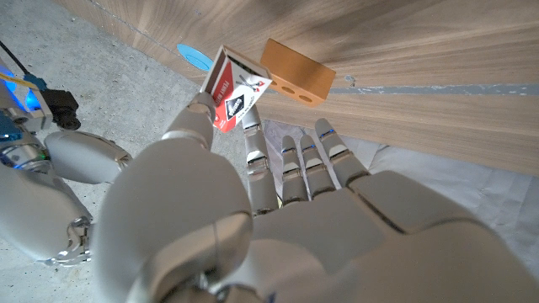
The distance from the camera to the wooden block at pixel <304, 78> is 25.1 centimeters.
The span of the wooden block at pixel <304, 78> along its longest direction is 9.9 centimeters.
